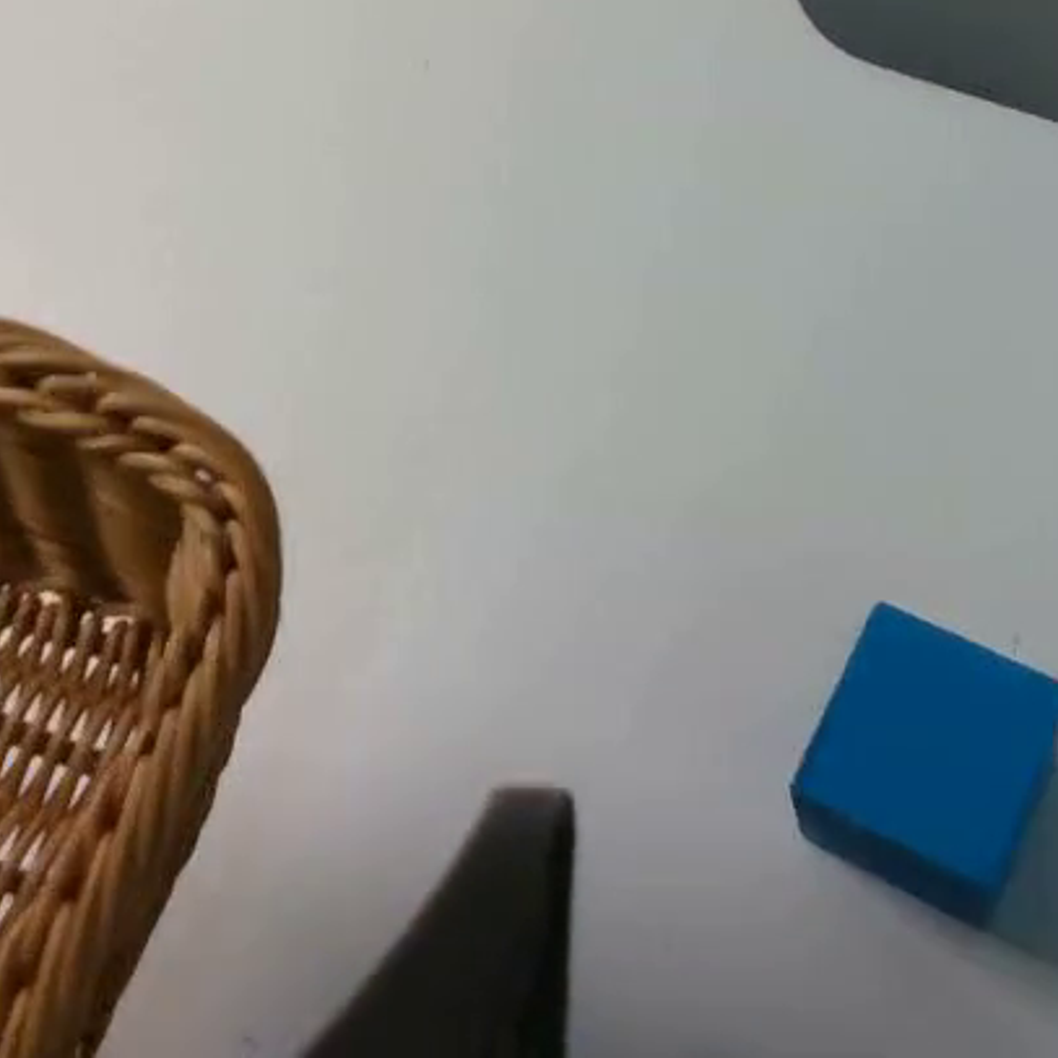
Give your best guess for how wide the blue cube is. Answer in cm. -> 5.1 cm
How far is the blue cube from me, looking through this camera? Answer in cm. -> 36.0 cm
